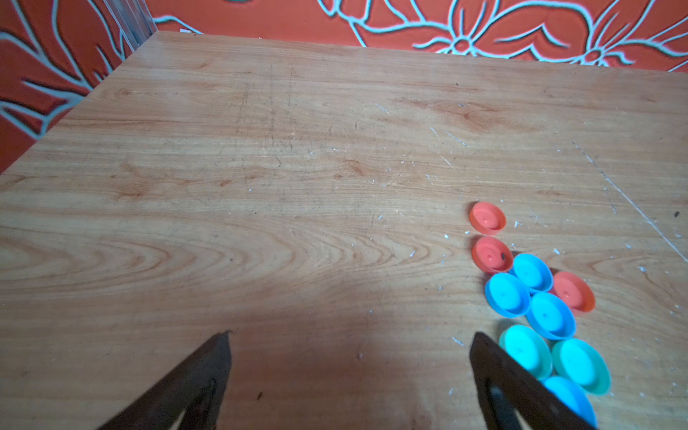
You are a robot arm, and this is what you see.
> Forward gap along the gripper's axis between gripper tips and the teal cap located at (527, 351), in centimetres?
approximately 2.9 centimetres
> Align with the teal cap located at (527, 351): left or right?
right
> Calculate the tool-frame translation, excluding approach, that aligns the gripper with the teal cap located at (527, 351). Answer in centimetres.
right by 10.6 centimetres, down by 4.8 centimetres
